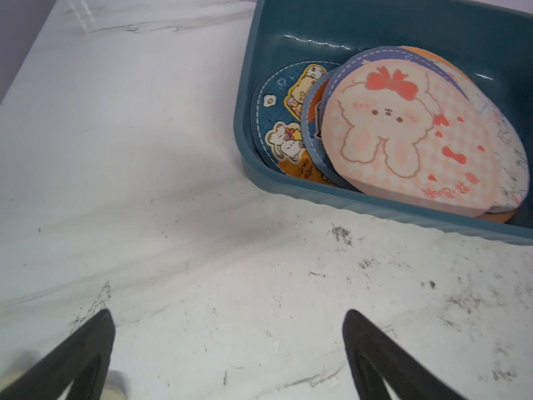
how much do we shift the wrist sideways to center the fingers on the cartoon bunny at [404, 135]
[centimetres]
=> Right by 17.5 centimetres
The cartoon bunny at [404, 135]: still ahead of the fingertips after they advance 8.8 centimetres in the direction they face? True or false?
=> True
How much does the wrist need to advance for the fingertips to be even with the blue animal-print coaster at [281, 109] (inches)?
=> 8.9 inches
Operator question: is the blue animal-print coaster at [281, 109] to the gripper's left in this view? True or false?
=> False
